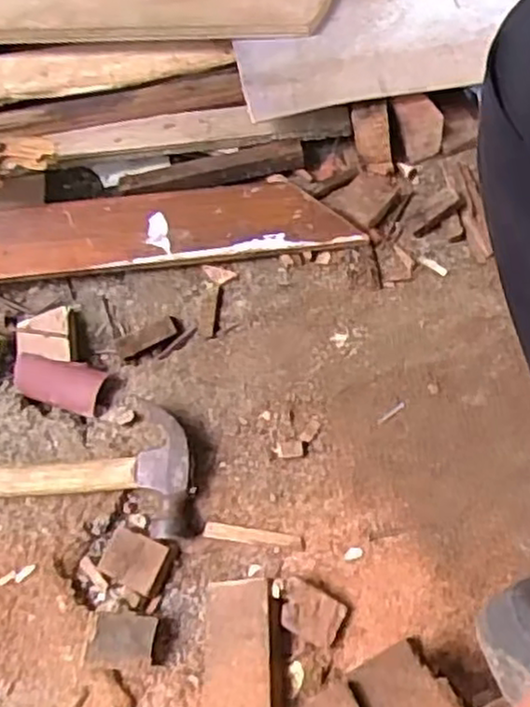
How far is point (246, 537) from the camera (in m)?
0.639
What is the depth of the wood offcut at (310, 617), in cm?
59.7
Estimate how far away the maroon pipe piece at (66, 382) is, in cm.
71.3
